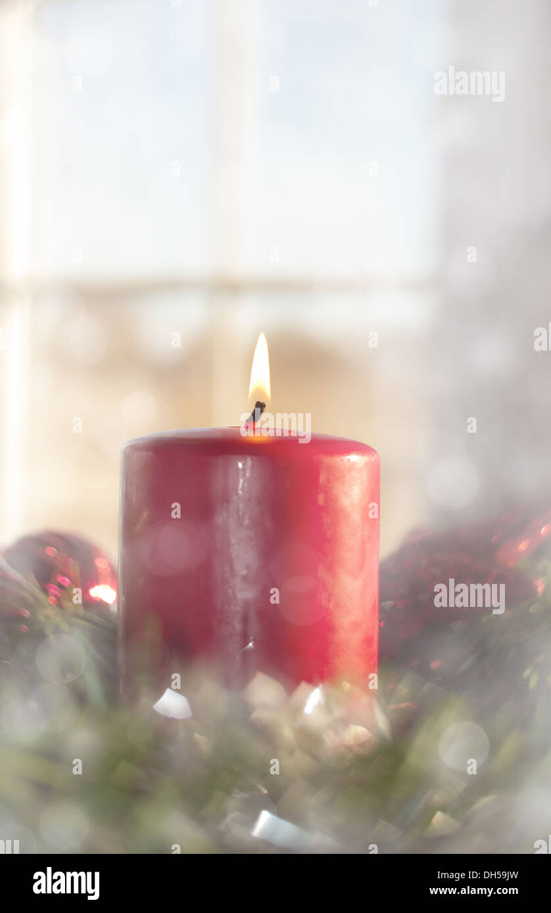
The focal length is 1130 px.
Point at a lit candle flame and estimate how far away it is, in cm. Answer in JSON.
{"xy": [260, 371], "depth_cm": 34.0}
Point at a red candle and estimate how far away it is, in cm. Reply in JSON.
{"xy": [248, 557], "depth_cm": 29.1}
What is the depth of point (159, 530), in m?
0.300
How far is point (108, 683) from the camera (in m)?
0.309
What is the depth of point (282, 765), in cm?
26.3
